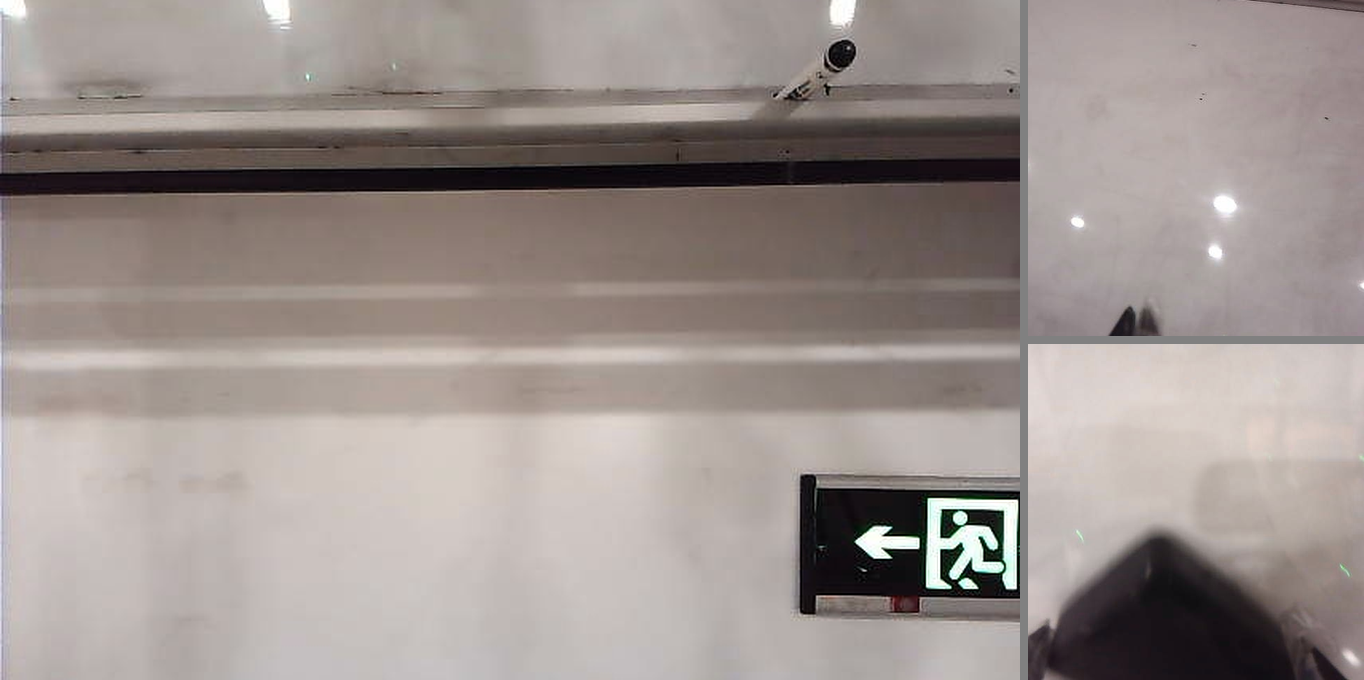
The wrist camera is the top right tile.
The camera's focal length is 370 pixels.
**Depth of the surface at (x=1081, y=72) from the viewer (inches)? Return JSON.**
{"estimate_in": 15.2}

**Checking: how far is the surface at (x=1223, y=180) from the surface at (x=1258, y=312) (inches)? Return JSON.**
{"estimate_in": 4.3}

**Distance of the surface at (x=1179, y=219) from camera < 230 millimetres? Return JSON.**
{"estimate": false}

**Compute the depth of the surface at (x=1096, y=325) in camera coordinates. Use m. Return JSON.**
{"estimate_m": 0.273}

